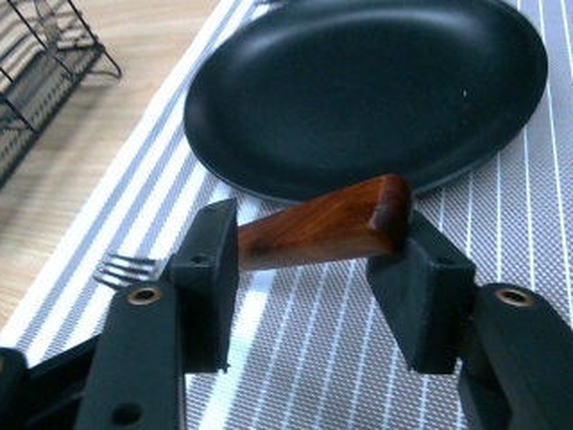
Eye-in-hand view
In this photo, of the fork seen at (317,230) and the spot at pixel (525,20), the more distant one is the spot at pixel (525,20).
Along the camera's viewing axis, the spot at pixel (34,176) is 298 mm out.
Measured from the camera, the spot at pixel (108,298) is 215 mm away.
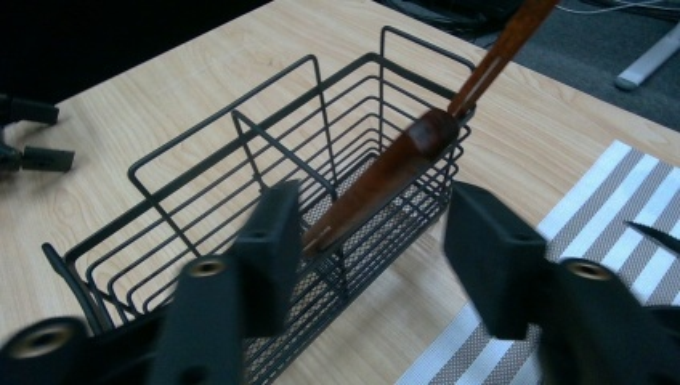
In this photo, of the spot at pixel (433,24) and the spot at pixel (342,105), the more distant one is the spot at pixel (433,24).
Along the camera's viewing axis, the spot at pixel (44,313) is 275 mm out.
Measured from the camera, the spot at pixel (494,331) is 78 mm away.
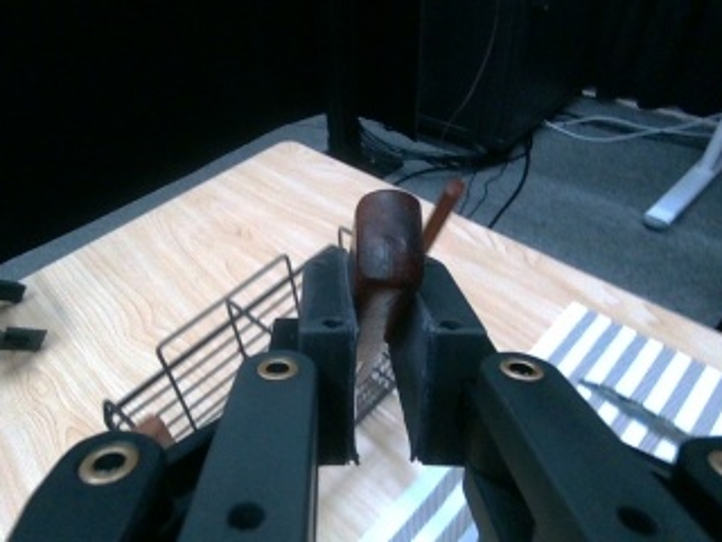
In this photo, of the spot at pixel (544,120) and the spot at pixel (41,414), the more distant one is the spot at pixel (544,120).
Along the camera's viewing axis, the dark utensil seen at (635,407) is 416 mm out.
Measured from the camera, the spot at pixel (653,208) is 1535 mm away.
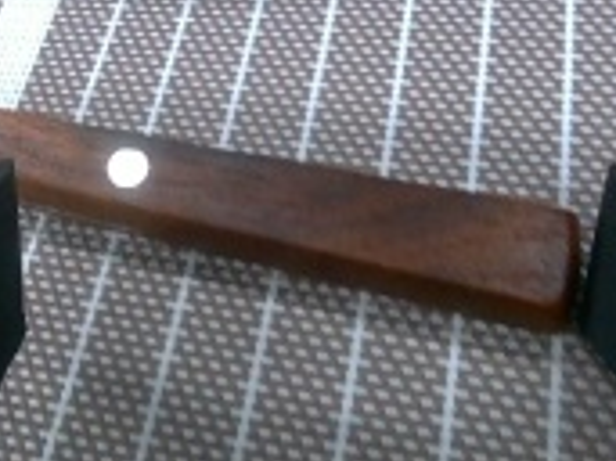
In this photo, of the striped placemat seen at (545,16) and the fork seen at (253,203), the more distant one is the striped placemat.
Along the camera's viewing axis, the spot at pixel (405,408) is 104 mm out.
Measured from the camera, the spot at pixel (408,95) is 124 mm away.
